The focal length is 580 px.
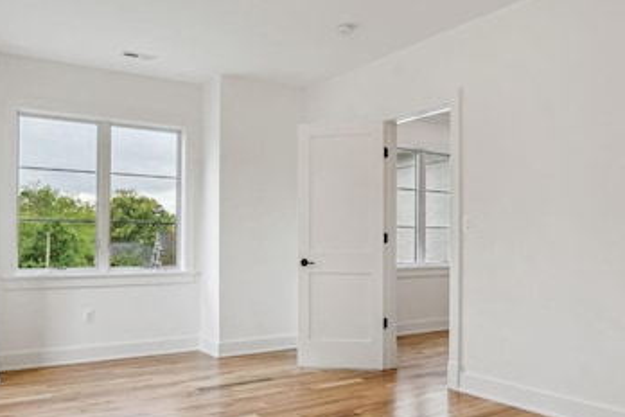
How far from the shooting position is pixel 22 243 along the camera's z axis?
4.96 metres

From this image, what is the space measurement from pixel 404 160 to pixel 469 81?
10.1 feet

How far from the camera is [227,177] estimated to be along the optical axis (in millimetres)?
5441

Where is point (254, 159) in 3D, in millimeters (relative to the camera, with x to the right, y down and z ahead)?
(-556, -455, 5599)

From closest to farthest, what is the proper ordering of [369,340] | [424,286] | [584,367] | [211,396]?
1. [584,367]
2. [211,396]
3. [369,340]
4. [424,286]

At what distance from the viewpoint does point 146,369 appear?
15.4 ft

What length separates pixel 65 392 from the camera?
395cm

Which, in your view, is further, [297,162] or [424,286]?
[424,286]

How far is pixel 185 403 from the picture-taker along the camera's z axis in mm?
3681

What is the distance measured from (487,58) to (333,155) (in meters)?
1.53

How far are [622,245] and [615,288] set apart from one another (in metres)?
0.24

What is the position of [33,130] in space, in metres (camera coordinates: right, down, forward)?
(-2.40, -0.65, 5.10)

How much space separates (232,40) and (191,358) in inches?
108

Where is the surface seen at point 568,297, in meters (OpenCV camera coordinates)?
(1.53, 0.54, 3.37)

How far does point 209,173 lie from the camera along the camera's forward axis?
560 cm

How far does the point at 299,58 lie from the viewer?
16.3 feet

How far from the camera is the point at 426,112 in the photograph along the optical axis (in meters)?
4.48

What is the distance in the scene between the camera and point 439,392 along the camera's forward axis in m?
3.94

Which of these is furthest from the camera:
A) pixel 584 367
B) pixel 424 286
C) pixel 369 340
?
pixel 424 286

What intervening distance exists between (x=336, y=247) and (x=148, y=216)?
6.24 ft

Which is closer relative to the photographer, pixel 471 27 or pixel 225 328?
pixel 471 27

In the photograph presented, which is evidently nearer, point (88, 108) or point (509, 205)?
point (509, 205)

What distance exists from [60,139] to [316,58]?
7.76 ft
